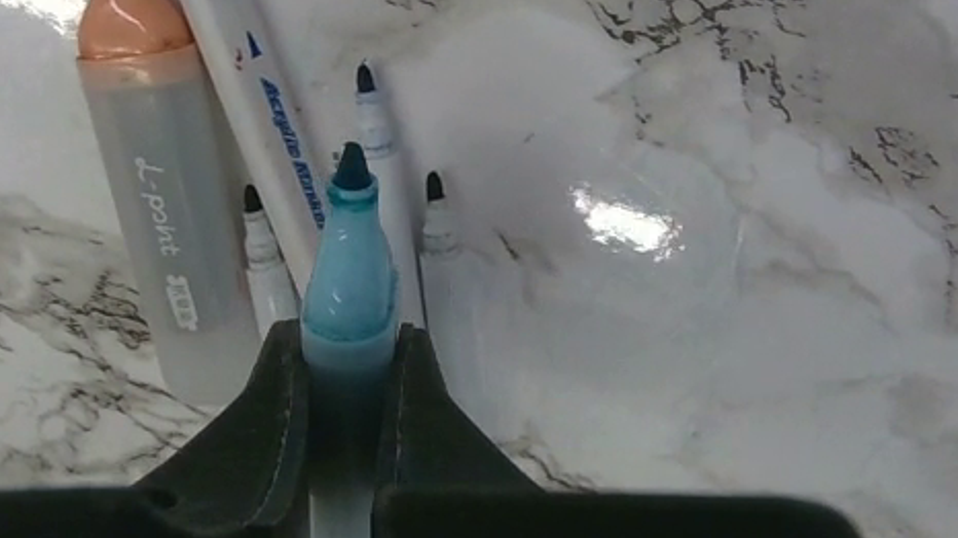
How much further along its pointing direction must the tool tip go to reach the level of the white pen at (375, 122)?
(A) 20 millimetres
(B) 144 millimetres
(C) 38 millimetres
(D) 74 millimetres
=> C
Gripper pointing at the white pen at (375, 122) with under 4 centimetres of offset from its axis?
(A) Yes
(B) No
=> A
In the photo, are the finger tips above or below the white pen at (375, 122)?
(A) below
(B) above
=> A
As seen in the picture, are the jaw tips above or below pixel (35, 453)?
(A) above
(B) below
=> A
